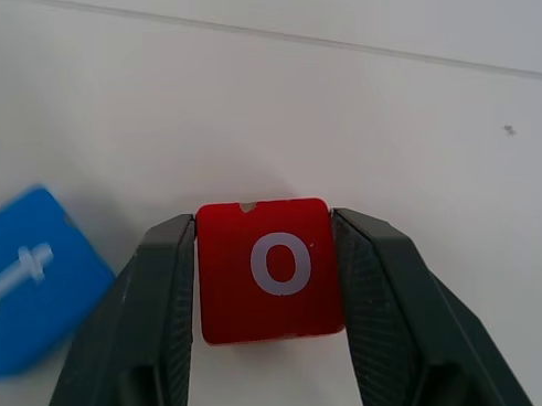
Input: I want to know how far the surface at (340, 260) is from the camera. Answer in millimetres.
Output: 96
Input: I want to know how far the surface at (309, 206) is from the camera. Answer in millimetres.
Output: 102
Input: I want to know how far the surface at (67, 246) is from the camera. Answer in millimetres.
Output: 100
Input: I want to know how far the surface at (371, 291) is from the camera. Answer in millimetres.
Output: 75
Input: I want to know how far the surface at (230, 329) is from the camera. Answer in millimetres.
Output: 94
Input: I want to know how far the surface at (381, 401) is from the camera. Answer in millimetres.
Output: 71
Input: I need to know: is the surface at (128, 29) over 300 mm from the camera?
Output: no
